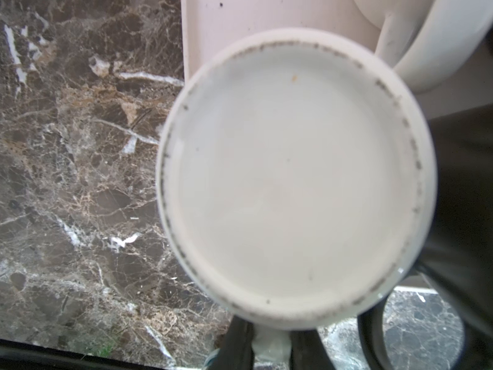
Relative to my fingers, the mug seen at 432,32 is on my right.
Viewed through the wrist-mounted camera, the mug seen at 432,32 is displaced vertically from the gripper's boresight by 9.7 cm up.
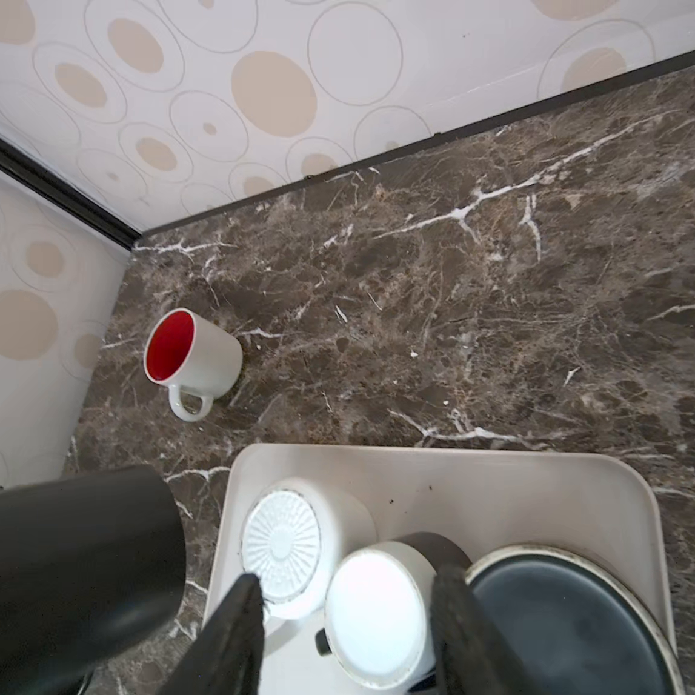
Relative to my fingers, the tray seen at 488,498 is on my right.
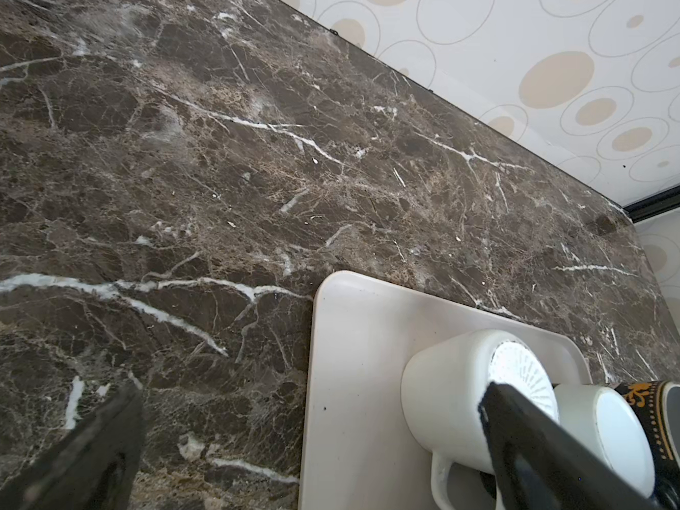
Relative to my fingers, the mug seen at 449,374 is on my right.
